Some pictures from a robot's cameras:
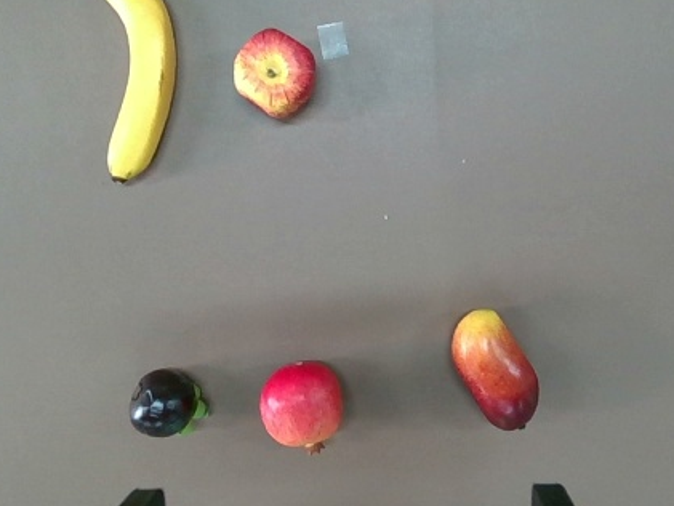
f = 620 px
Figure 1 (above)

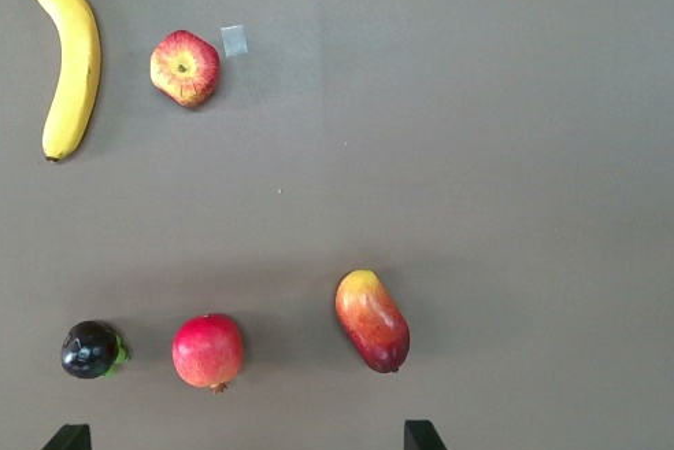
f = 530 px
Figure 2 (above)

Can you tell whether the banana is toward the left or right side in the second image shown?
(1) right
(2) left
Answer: (2)
